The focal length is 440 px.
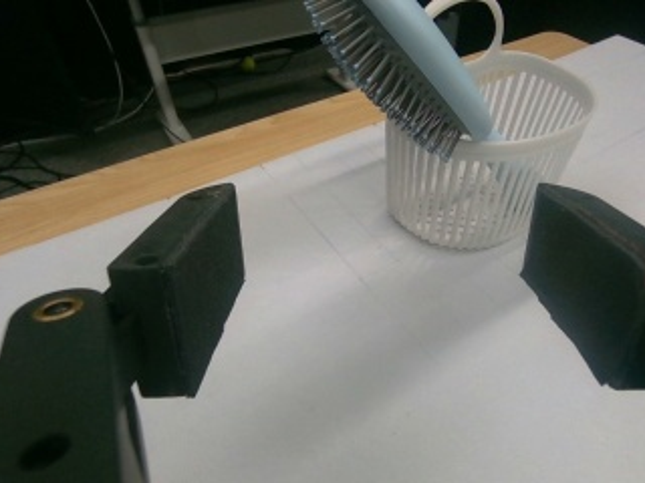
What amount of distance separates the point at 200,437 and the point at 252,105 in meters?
1.702

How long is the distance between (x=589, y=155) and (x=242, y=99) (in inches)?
64.22

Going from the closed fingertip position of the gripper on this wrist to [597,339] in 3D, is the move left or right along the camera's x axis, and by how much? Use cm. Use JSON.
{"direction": "right", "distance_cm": 3.9}

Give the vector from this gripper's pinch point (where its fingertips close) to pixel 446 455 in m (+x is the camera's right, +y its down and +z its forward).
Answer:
(0.046, 0.110, 0.102)

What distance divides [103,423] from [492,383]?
224mm

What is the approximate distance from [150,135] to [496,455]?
1.672 meters

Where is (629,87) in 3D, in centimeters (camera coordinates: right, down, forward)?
(34.6, -17.4, 45.9)

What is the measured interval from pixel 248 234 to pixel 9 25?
1.344 m

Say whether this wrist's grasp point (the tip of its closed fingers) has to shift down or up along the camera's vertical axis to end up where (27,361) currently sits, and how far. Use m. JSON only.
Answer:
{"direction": "down", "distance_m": 0.021}

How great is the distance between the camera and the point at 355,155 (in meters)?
0.386

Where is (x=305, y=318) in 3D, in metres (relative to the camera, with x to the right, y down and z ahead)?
(-0.010, 0.047, 0.269)

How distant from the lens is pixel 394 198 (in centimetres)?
30.6

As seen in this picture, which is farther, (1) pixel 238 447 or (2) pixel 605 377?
(1) pixel 238 447

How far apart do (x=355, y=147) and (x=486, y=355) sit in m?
0.222

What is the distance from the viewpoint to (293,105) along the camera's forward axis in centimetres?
177.9

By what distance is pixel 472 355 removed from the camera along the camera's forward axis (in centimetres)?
24.6

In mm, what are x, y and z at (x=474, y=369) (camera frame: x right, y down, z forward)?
(86, 72, 240)

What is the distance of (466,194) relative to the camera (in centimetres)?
25.9

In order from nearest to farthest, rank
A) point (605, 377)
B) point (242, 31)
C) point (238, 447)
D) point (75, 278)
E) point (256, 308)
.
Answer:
point (605, 377) < point (238, 447) < point (256, 308) < point (75, 278) < point (242, 31)

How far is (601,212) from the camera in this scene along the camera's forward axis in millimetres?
87

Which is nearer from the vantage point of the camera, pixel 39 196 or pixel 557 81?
pixel 557 81

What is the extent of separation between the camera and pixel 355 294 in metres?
0.280

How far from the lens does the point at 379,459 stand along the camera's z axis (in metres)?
0.210

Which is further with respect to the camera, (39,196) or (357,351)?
(39,196)

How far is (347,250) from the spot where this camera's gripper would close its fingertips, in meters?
0.201

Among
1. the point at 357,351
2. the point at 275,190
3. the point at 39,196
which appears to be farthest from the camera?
the point at 39,196

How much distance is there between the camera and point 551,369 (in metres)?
0.237
